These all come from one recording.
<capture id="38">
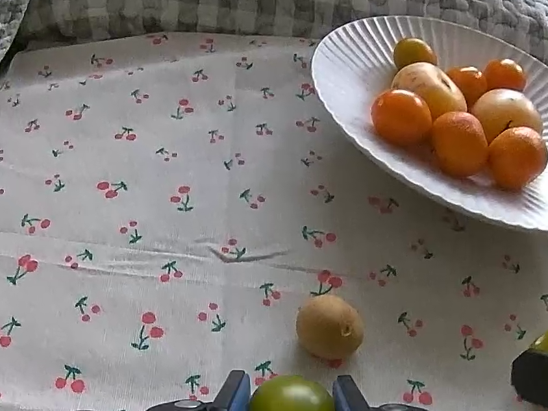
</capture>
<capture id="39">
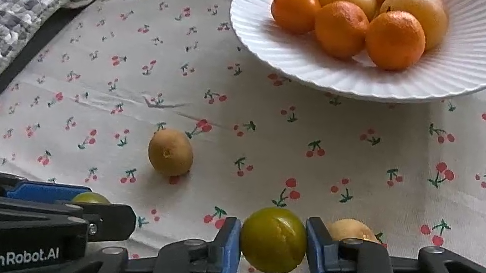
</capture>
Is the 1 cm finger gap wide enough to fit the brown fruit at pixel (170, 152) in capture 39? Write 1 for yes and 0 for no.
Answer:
0
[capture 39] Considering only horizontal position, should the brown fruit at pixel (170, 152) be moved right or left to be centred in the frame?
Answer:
Right.
